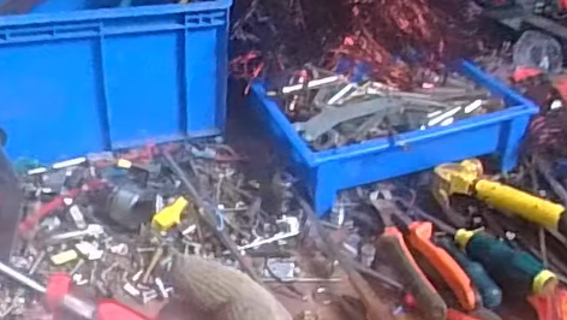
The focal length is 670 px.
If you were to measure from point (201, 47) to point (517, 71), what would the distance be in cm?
50.0

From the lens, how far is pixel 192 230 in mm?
711

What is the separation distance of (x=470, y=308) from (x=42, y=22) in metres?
0.509

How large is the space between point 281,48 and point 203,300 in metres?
0.557

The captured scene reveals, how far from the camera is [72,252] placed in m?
0.680

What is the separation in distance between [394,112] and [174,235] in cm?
29.7

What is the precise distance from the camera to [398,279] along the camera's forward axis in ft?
2.154

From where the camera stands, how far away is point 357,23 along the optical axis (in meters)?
0.855

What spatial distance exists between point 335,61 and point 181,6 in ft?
0.706

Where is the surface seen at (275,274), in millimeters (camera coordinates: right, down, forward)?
(-8, 115, 671)

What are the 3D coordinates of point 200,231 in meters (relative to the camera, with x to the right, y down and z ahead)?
(-0.088, 0.075, 0.712)

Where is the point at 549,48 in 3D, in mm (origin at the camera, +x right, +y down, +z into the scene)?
(405, -169, 1010)

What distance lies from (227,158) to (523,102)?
366 millimetres

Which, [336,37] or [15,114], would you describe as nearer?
[15,114]

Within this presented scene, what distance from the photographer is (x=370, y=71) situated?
0.849 metres

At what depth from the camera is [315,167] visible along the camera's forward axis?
2.321 feet

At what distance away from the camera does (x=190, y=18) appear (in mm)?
752

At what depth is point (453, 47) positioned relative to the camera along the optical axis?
0.906m

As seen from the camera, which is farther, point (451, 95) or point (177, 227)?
point (451, 95)

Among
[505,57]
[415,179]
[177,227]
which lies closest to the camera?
[177,227]

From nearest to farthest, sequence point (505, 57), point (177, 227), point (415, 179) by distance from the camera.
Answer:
point (177, 227), point (415, 179), point (505, 57)

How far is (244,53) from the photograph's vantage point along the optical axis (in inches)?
31.92

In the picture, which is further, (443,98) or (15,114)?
(443,98)
